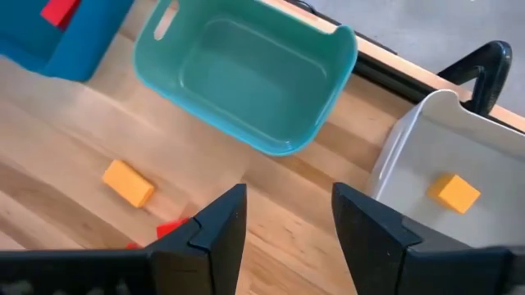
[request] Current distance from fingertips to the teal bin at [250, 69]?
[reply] It's 26.2 cm.
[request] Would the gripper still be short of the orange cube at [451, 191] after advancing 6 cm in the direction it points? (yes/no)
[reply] Yes.
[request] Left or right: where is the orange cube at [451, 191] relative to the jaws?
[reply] Right, no doubt.
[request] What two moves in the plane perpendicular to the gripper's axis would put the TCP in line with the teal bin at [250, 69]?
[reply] The sideways and vertical offset from the gripper's axis to the teal bin at [250, 69] is 3.3 cm to the left and 3.1 cm up.
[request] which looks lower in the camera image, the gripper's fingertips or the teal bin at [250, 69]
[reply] The gripper's fingertips are lower in the camera image.
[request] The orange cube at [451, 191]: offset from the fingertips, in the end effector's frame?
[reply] Move the gripper 18.4 cm to the right, 8.5 cm down and 15.1 cm forward.
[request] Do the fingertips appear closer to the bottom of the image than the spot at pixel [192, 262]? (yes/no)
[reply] No.
